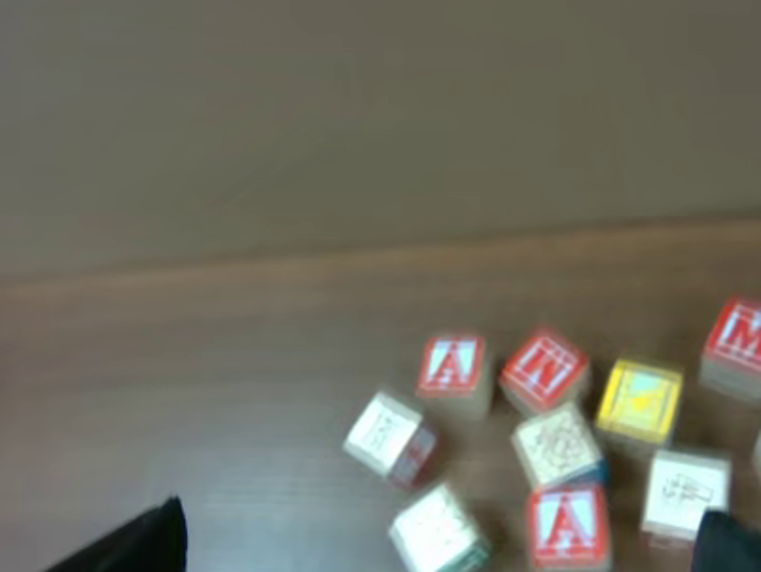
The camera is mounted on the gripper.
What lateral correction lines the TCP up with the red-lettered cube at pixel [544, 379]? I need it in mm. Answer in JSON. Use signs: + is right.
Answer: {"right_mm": 49}
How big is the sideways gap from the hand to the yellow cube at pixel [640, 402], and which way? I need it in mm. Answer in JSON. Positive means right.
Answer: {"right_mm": 89}
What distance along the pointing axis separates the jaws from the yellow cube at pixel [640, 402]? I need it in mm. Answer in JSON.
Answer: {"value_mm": 161}
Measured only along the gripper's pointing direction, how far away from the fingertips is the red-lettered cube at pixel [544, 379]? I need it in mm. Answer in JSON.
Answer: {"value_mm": 182}
